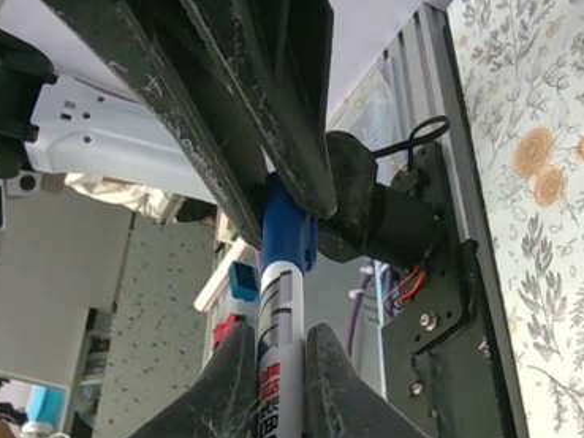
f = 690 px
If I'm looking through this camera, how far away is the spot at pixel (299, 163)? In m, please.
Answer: 0.177 m or so.
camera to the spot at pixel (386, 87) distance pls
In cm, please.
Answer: Close to 78.0 cm.
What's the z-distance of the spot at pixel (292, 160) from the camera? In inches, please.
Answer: The depth is 7.0 in.
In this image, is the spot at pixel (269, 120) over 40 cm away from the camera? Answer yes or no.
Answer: no
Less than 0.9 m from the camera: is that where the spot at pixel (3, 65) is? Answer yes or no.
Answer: yes
